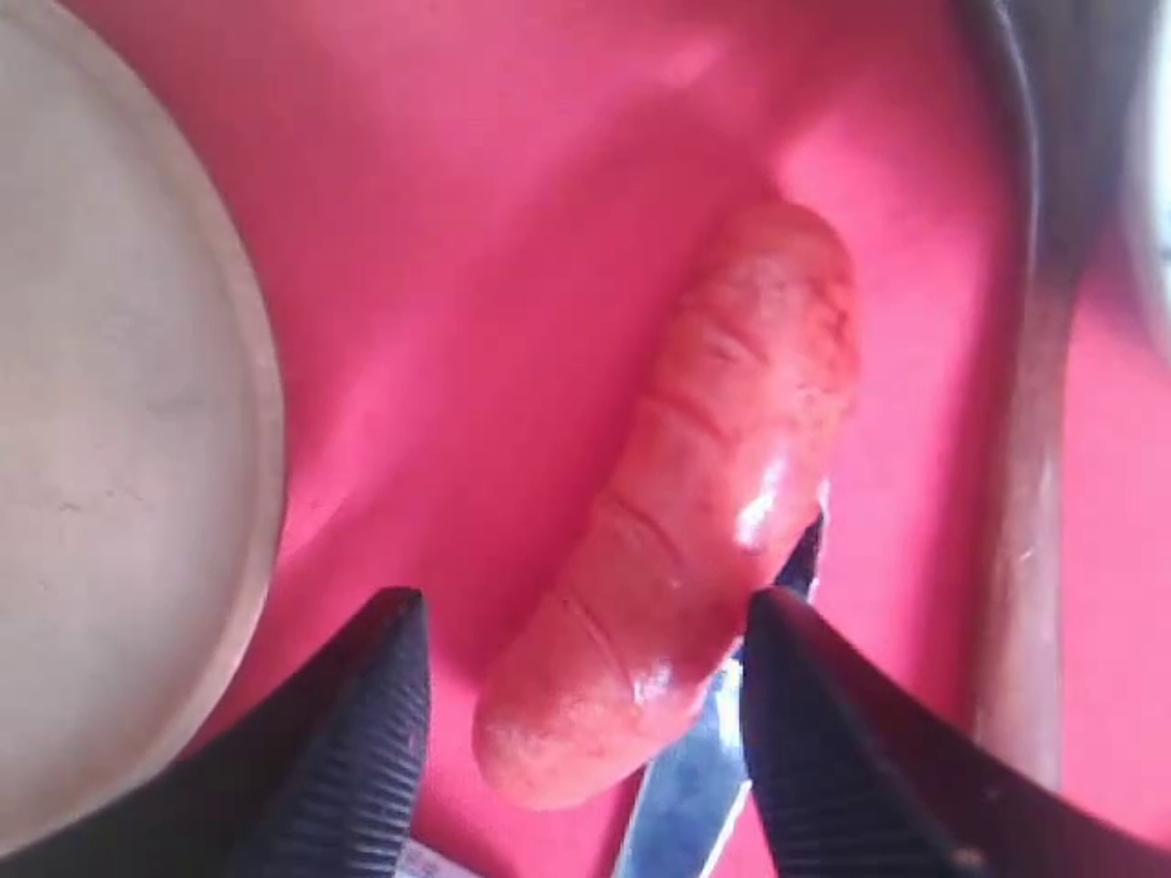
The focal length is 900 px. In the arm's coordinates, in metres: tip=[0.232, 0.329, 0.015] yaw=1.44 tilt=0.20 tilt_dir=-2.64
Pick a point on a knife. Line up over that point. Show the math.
Knife: at (683, 816)
Going straight down, the gripper lands at: (595, 644)
Offset right in the image ~ 0.014 m
Offset up in the image ~ -0.039 m
Image right, in the arm's axes = (cos(yaw), sin(yaw)) = (cos(1.44), sin(1.44)) = (0.130, 0.991)
Image up, in the arm's axes = (-sin(yaw), cos(yaw)) = (-0.991, 0.130)
Move = offset right * image right + offset up * image up = 0.014 * (0.130, 0.991) + (-0.039) * (-0.991, 0.130) = (0.040, 0.009) m
Goal = tip + move = (0.232, 0.329) + (0.040, 0.009) = (0.272, 0.338) m
Length of the move = sqrt(0.040**2 + 0.009**2) = 0.041 m
Lined up before the move (within 0.02 m)? 0.041 >= 0.02, so no
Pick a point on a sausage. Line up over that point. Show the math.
Sausage: at (698, 513)
Going straight down, the gripper lands at: (595, 644)
Offset right in the image ~ 0.014 m
Offset up in the image ~ 0.019 m
Image right, in the arm's axes = (cos(yaw), sin(yaw)) = (cos(1.44), sin(1.44)) = (0.130, 0.991)
Image up, in the arm's axes = (-sin(yaw), cos(yaw)) = (-0.991, 0.130)
Move = offset right * image right + offset up * image up = 0.014 * (0.130, 0.991) + 0.019 * (-0.991, 0.130) = (-0.017, 0.016) m
Goal = tip + move = (0.232, 0.329) + (-0.017, 0.016) = (0.215, 0.345) m
Length of the move = sqrt((-0.017)**2 + 0.016**2) = 0.023 m
Lined up before the move (within 0.02 m)? 0.023 >= 0.02, so no
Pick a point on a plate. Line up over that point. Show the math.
Plate: at (110, 458)
Going straight down, the gripper lands at: (595, 644)
Offset right in the image ~ -0.079 m
Offset up in the image ~ 0.018 m
Image right, in the arm's axes = (cos(yaw), sin(yaw)) = (cos(1.44), sin(1.44)) = (0.130, 0.991)
Image up, in the arm's axes = (-sin(yaw), cos(yaw)) = (-0.991, 0.130)
Move = offset right * image right + offset up * image up = -0.079 * (0.130, 0.991) + 0.018 * (-0.991, 0.130) = (-0.028, -0.076) m
Goal = tip + move = (0.232, 0.329) + (-0.028, -0.076) = (0.204, 0.253) m
Length of the move = sqrt((-0.028)**2 + (-0.076)**2) = 0.081 m
Lined up before the move (within 0.02 m)? 0.081 >= 0.02, so no
